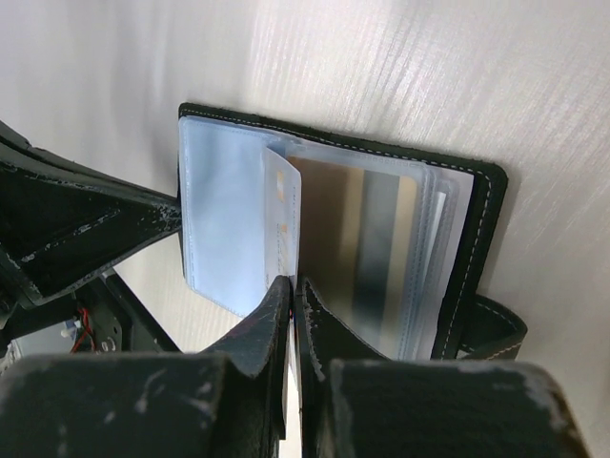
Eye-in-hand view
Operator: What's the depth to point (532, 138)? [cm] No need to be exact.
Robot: 10 cm
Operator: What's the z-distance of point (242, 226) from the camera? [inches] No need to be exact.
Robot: 7 in
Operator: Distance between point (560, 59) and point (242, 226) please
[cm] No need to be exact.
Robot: 13 cm
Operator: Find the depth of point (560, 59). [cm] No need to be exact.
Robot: 9 cm
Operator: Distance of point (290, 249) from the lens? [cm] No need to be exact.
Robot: 14 cm
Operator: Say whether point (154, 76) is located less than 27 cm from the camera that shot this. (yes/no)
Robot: yes
